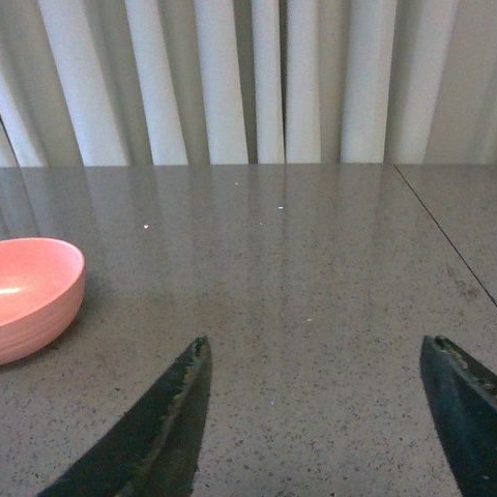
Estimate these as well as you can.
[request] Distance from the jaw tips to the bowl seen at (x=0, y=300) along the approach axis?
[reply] 204 millimetres.
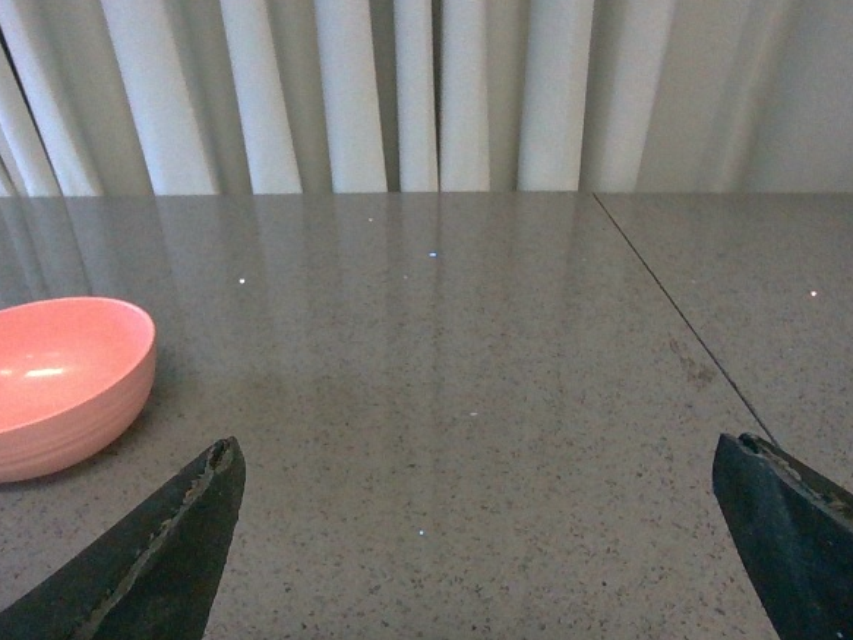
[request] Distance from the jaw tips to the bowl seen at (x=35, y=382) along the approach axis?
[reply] 206 millimetres.
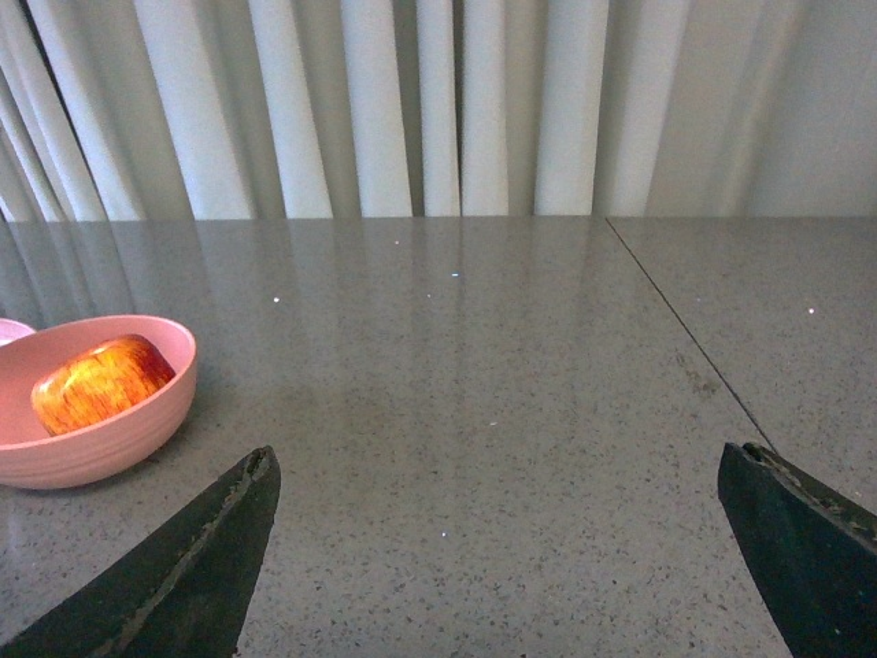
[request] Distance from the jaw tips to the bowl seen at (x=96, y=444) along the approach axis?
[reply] 122 millimetres.
